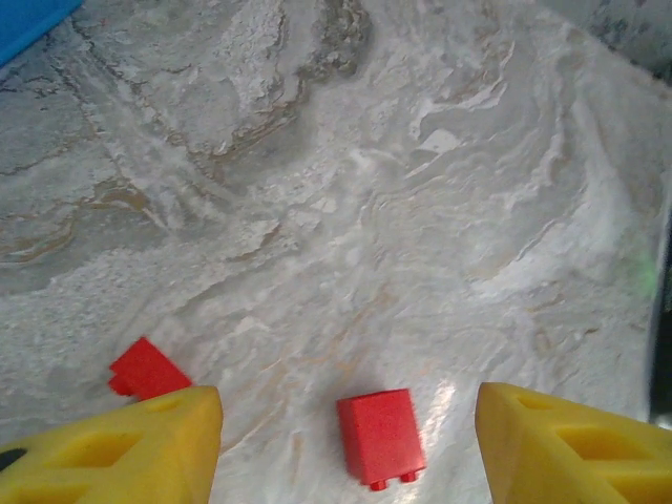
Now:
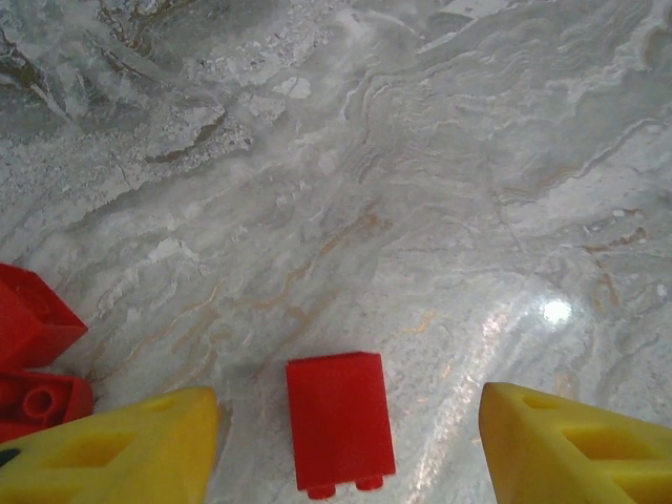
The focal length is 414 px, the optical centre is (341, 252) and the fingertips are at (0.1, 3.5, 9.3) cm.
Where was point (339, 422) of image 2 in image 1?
[388, 436]
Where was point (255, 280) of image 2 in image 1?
[310, 344]
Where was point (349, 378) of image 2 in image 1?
[388, 406]
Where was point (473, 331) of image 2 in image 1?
[459, 371]
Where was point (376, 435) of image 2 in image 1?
[410, 443]
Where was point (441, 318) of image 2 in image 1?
[437, 364]
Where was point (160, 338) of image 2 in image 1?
[247, 389]
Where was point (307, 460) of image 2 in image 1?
[365, 463]
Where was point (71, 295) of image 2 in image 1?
[182, 361]
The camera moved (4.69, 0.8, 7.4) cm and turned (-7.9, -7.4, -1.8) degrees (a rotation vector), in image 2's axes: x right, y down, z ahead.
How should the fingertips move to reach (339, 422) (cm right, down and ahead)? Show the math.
Match in image 1: (388, 436)
Lens distortion: small
Without the rotation = (388, 436) rotated by (7.9, 7.4, 1.8) degrees = (435, 376)
Shift in x = 435 - 339 = 96 px
Pixels from centre = 435 - 341 = 94 px
Depth = (focal length * move right - pixels from centre * move ahead) / shift = (414 * 4.69 - 94 * 7.4) / 96 = (1941.66 - 695.6) / 96 = 1246.06 / 96 = 13.0 cm
Right of the camera = (x - centre x) * depth / focal length = (339 - 341) * 13.0 / 414 = -0.1 cm
Down from the camera = (y - centre y) * depth / focal length = (422 - 252) * 13.0 / 414 = 5.3 cm
From the fingertips = (right, down, depth) - fingertips = (-0.1, 5.3, 13.0) - (0.1, 3.5, 9.3) = (-0.2, 1.8, 3.7) cm
Between the fingers? no
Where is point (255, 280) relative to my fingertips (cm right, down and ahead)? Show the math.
Match in image 1: (310, 344)
Lens distortion: small
Without the rotation = (310, 344) rotated by (7.9, 7.4, 1.8) degrees = (362, 285)
Shift in x = 362 - 255 = 107 px
Pixels from centre = 362 - 341 = 21 px
Depth = (focal length * move right - pixels from centre * move ahead) / shift = (414 * 4.69 - 21 * 7.4) / 107 = (1941.66 - 155.4) / 107 = 1786.26 / 107 = 16.7 cm
Right of the camera = (x - centre x) * depth / focal length = (255 - 341) * 16.7 / 414 = -3.5 cm
Down from the camera = (y - centre y) * depth / focal length = (280 - 252) * 16.7 / 414 = 1.1 cm
From the fingertips = (right, down, depth) - fingertips = (-3.5, 1.1, 16.7) - (0.1, 3.5, 9.3) = (-3.6, -2.4, 7.4) cm
Between the fingers? no
